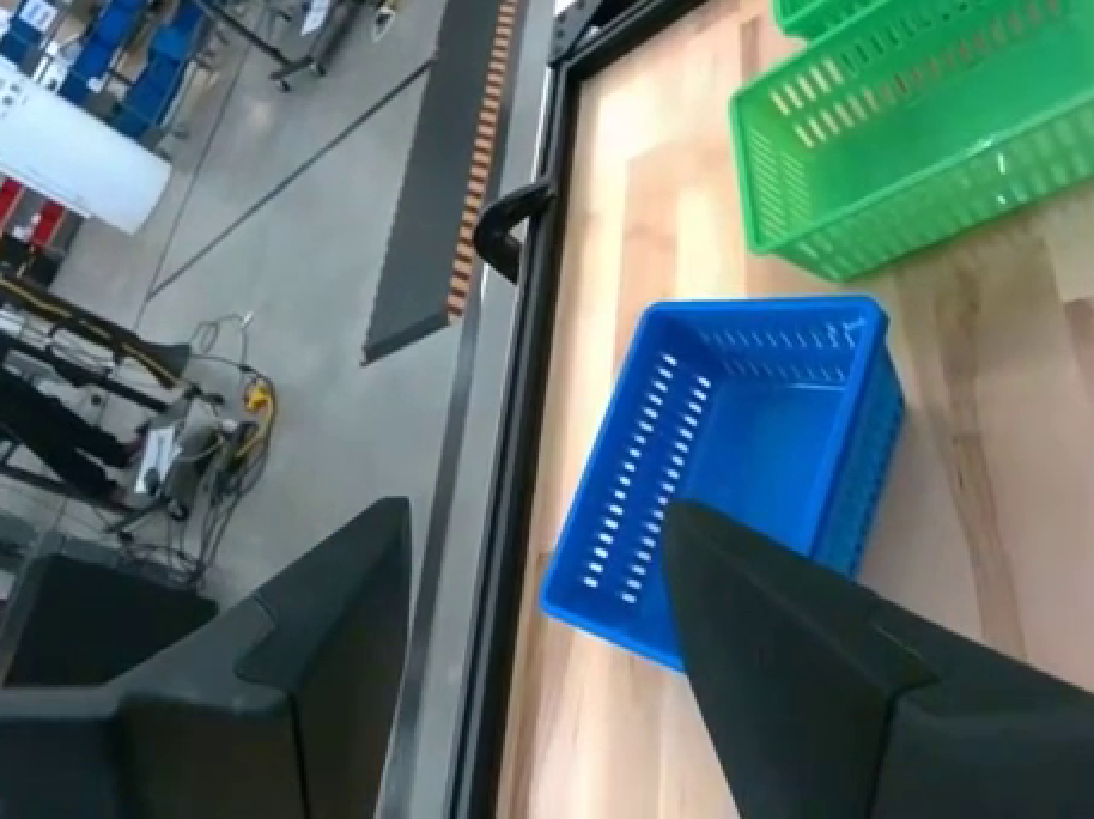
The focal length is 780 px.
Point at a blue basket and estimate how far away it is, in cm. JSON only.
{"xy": [752, 472], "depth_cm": 36.2}
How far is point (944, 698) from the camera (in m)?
0.06
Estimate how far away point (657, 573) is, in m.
0.38
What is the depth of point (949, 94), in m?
0.37
